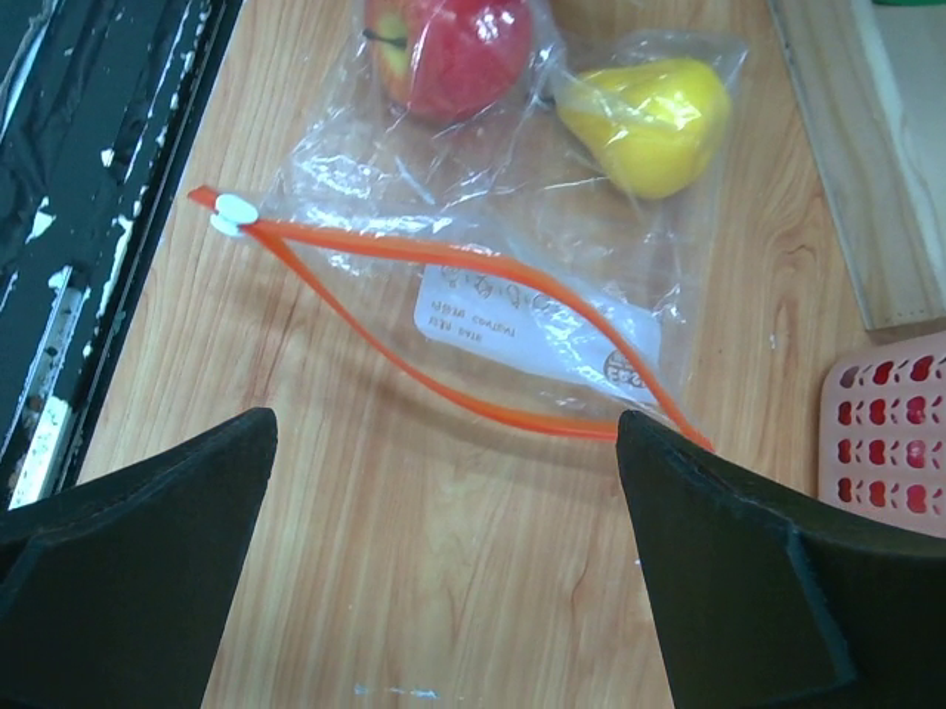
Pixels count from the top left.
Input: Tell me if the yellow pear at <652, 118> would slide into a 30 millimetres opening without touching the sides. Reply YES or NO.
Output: NO.
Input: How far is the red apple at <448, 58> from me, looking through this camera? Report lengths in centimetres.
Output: The depth of the red apple at <448, 58> is 26.1 centimetres.
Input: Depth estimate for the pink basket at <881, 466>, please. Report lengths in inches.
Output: In camera coordinates, the pink basket at <881, 466> has a depth of 12.0 inches.
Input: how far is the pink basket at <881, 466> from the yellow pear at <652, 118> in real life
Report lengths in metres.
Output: The distance separating the yellow pear at <652, 118> and the pink basket at <881, 466> is roughly 0.220 metres.
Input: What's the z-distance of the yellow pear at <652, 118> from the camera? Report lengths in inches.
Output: The range from the camera to the yellow pear at <652, 118> is 11.2 inches.
